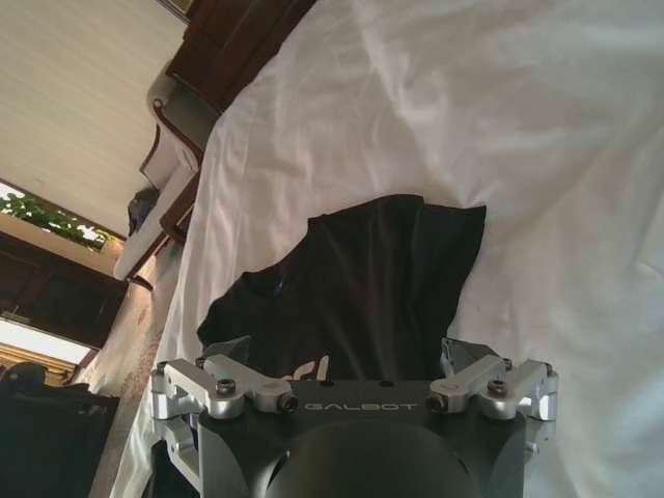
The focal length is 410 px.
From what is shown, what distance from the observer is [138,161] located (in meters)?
3.82

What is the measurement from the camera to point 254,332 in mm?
547

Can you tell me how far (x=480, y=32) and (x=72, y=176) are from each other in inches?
171.00

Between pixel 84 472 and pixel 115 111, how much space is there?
2839mm

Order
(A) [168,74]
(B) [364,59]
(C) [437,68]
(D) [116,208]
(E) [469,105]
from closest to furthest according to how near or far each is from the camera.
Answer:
(E) [469,105] < (C) [437,68] < (B) [364,59] < (A) [168,74] < (D) [116,208]

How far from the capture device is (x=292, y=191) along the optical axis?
2.309 ft

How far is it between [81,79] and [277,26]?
70.31 inches

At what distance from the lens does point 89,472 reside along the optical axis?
2.82m

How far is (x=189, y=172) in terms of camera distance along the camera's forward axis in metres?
3.18

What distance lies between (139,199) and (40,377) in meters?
1.67

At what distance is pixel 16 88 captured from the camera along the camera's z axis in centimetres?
330.0

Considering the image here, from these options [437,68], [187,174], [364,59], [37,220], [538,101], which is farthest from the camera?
[37,220]

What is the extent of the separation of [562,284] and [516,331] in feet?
0.15

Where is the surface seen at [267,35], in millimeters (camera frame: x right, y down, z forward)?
(-405, -1453, 2708)

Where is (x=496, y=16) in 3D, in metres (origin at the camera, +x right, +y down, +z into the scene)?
(0.198, -0.277, 0.471)

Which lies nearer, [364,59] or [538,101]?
[538,101]

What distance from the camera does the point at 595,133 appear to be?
0.31m

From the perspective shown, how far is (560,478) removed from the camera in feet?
0.76

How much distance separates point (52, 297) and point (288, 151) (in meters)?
4.73

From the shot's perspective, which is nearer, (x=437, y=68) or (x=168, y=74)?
(x=437, y=68)

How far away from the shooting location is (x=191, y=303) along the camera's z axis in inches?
33.18

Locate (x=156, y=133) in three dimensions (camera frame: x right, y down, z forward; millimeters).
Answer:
(-1524, -1057, 3594)

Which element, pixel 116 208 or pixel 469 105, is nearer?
pixel 469 105
